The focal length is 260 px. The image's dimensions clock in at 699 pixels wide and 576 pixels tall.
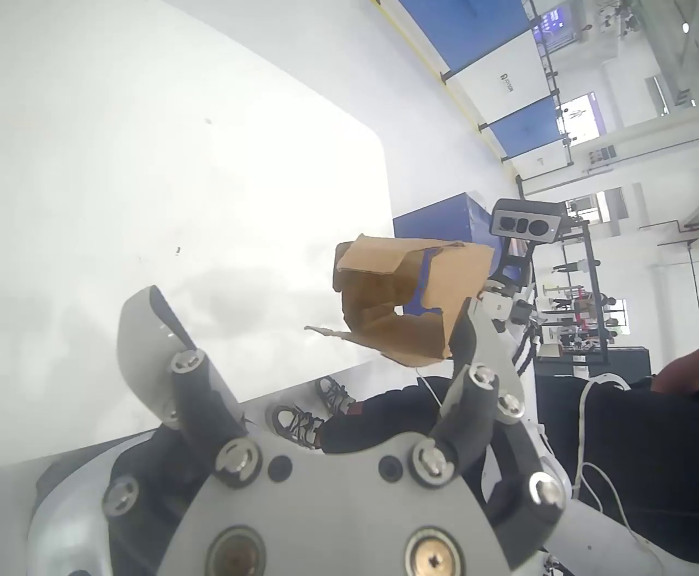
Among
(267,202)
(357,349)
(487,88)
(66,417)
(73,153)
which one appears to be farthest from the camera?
(487,88)

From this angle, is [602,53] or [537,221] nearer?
[537,221]

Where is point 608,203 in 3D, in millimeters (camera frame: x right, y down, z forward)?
(5395, -1690, 4853)

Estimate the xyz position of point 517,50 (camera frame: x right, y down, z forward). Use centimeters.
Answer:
(211.6, -282.1, 283.1)

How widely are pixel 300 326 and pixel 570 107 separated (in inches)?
273.28

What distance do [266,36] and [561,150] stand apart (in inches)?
210.34

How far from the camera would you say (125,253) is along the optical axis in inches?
11.45

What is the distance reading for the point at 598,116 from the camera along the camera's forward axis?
13.929 feet

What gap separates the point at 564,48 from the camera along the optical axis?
4090 millimetres

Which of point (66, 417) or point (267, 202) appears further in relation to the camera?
point (267, 202)

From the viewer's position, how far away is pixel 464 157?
11.219 ft

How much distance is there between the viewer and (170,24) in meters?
0.346

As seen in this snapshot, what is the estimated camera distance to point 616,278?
4720 mm

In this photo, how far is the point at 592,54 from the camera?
3937 mm

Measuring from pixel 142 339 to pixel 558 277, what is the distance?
590.6cm

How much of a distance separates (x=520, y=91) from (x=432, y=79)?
139.7 cm

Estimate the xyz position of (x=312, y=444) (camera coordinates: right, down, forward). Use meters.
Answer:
(-0.118, 0.685, 1.123)

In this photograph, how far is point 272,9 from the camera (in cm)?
149.9

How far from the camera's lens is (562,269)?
434.4 centimetres

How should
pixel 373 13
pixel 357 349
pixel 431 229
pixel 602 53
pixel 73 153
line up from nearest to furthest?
pixel 73 153 < pixel 357 349 < pixel 431 229 < pixel 373 13 < pixel 602 53

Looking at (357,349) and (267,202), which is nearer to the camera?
(267,202)

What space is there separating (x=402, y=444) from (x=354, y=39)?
290.7 centimetres

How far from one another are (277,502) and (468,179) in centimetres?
403.8
